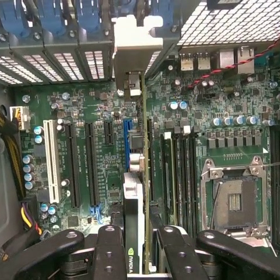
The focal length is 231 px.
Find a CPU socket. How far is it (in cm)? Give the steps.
Position in the image: (235, 201)
Endpoints: (201, 198), (266, 196)
Apparent size = √((266 - 201)² + (198 - 196)²) = 65 px
Physical size ≈ 7.7 cm
Depth = focal length · physical size / apparent size = 231 · 7.7 / 65 = 27.4 cm
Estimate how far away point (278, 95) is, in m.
0.255
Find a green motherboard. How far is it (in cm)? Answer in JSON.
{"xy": [81, 105], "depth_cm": 24.6}
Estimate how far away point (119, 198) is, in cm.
25.3
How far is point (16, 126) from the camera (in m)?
0.196
